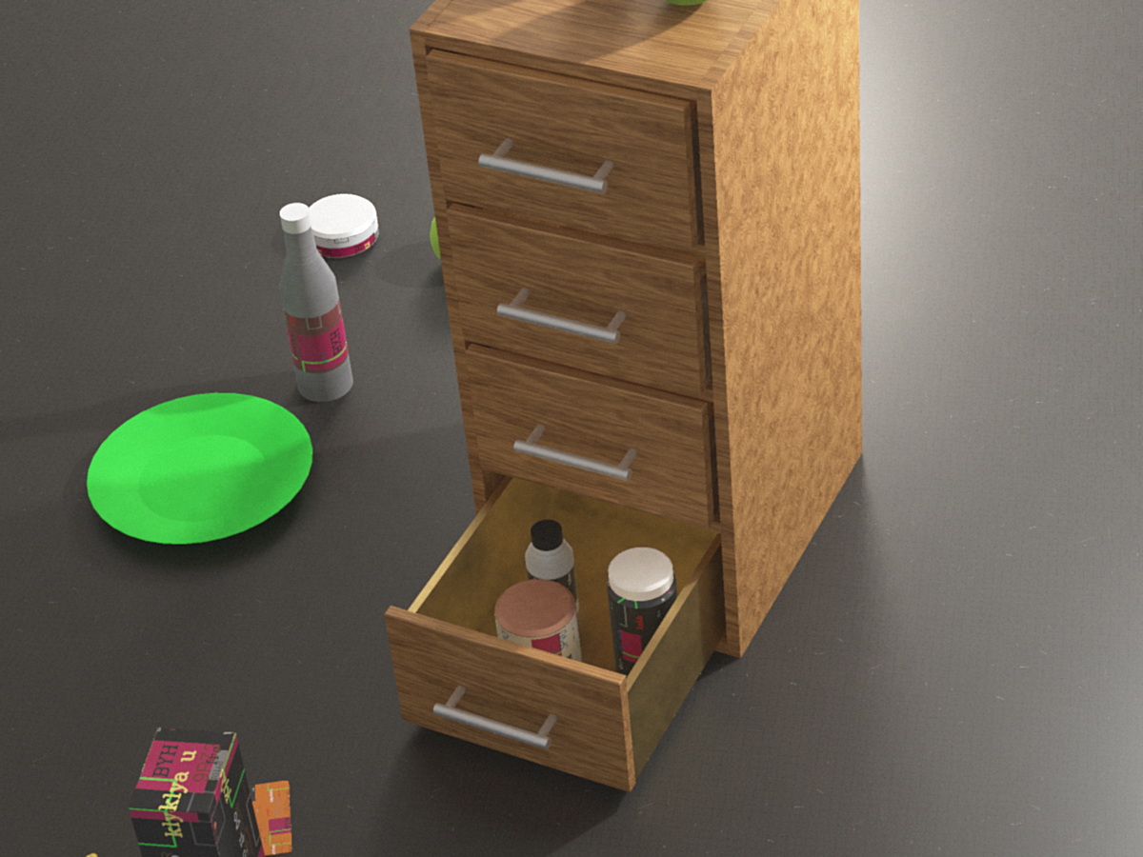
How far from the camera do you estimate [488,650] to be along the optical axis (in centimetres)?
231.5

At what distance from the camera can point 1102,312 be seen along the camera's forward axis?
9.307ft

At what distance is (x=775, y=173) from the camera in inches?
88.75

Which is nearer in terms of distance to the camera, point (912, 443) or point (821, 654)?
point (821, 654)

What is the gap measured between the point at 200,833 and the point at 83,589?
516 millimetres

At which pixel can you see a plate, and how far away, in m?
[199, 468], 2.753 m

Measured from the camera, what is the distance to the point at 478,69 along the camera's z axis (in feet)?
7.06

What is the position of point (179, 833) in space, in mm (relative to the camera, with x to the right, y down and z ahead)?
(-326, 337, 2185)

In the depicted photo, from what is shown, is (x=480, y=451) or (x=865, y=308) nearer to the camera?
(x=480, y=451)

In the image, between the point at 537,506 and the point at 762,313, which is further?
the point at 537,506

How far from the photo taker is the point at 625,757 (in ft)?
7.62

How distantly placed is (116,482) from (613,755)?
0.69 m

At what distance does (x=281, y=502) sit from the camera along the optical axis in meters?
2.68

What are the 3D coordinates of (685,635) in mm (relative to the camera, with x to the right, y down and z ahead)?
(104, 189, 2394)

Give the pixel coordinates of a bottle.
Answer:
(312,312)

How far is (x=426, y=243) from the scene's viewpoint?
3.03 meters

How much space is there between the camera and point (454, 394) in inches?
110.92

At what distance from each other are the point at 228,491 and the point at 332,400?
0.17 meters

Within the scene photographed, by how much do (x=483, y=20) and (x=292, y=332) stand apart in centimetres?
68.1
